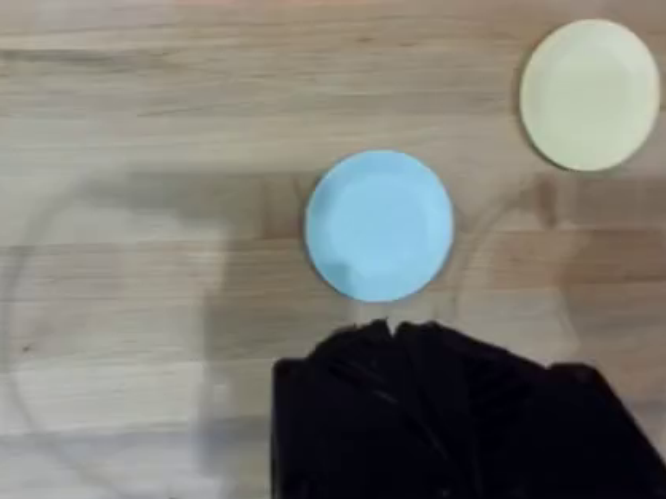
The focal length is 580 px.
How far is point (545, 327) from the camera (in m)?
0.471
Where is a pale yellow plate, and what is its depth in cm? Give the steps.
Pixel: (591, 78)
Endpoints: (520, 94), (660, 94)
Span in the image = 660 - 520 = 140 px
True span ≈ 11.5 cm
Depth = focal length · true span / span in the image = 580 · 11.5 / 140 = 47.6 cm
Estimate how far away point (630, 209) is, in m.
0.470
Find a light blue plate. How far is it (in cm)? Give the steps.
Pixel: (380, 208)
Endpoints: (380, 152), (380, 300)
Span in the image = 300 - 152 = 148 px
True span ≈ 11.2 cm
Depth = focal length · true span / span in the image = 580 · 11.2 / 148 = 43.9 cm
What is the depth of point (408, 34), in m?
0.438
